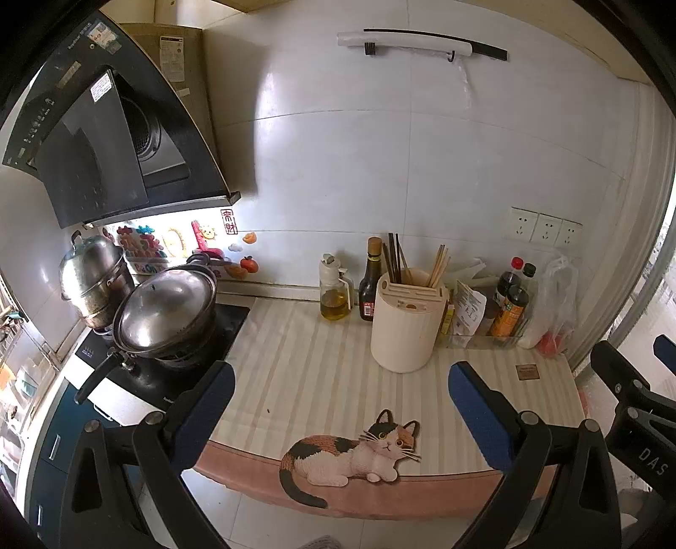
- Give a pixel on a cat-print mat, and its distance along the optical axis in m. (Use None if it's out of view.)
- (x=355, y=454), 0.426m
- Where along the depth axis is the spot at pixel (x=505, y=151), counting from the camera? Answer in m.
- Somewhere near 0.418m.
